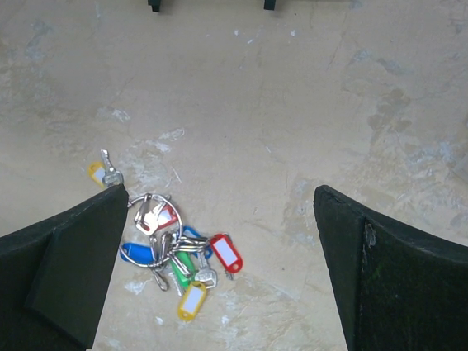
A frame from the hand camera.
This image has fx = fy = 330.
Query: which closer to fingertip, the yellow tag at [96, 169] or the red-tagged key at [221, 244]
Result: The red-tagged key
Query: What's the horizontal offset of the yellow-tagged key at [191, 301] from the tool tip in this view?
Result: 2.9cm left
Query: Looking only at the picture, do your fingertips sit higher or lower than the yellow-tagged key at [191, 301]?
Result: Higher
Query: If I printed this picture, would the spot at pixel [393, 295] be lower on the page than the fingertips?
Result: Yes
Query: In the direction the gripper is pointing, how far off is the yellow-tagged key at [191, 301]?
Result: 2.3cm
